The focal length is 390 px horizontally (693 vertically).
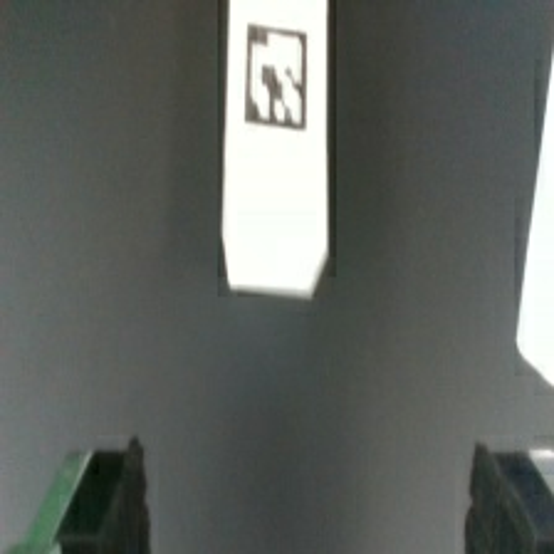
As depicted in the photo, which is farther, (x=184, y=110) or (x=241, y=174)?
(x=184, y=110)

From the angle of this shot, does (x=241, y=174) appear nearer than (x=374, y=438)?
Yes

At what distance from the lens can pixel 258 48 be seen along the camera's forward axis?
0.409ft

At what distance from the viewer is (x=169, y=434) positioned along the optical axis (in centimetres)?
13.4

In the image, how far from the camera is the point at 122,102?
15.0 centimetres

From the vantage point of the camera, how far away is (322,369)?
141 millimetres

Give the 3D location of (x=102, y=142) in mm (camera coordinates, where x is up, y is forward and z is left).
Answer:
(28, 147, 67)

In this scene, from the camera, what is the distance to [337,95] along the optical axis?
15.7 cm

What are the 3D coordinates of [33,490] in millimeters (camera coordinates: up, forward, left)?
(-40, 128, 81)

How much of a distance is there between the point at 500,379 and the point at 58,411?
0.157 metres

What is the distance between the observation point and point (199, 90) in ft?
0.502

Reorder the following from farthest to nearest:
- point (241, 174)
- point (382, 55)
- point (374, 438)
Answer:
point (382, 55) > point (374, 438) > point (241, 174)

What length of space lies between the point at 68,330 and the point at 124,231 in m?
0.027

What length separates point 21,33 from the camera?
0.151 metres

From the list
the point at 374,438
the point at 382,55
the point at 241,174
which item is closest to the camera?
the point at 241,174

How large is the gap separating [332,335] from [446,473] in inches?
1.90

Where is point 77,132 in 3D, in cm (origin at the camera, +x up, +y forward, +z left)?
(3.0, 14.7, 7.6)

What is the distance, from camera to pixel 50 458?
0.425 ft

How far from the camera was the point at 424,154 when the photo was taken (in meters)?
0.157

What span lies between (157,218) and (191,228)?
1.3 cm

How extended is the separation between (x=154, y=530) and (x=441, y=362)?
0.106 meters

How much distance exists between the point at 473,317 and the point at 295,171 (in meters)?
0.079

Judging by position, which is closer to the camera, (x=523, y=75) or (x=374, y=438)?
(x=374, y=438)
